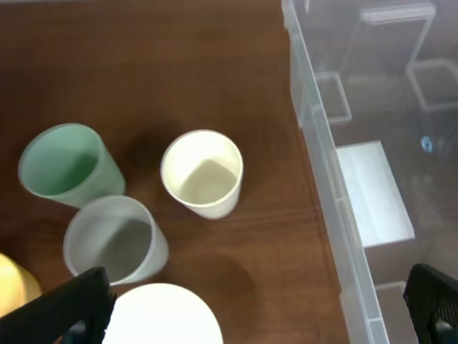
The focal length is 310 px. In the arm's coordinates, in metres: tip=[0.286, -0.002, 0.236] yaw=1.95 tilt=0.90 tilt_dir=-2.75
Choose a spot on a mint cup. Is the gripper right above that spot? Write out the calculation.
Mint cup: at (69, 173)
Where the gripper would land: (262, 309)
Gap right in the image ≈ -0.219 m
Gap up in the image ≈ 0.135 m
Image right, in the arm's axes = (cos(yaw), sin(yaw)) = (cos(1.95), sin(1.95)) = (-0.370, 0.929)
Image up, in the arm's axes = (-sin(yaw), cos(yaw)) = (-0.929, -0.370)
Move = gap right * image right + gap up * image up = -0.219 * (-0.370, 0.929) + 0.135 * (-0.929, -0.370) = (-0.044, -0.253) m
Goal = tip + move = (0.286, -0.002) + (-0.044, -0.253) = (0.242, -0.255) m
Length of the move = sqrt((-0.044)^2 + (-0.253)^2) = 0.257 m
Lined up (within 0.02 m)? 0.257 >= 0.02, so no
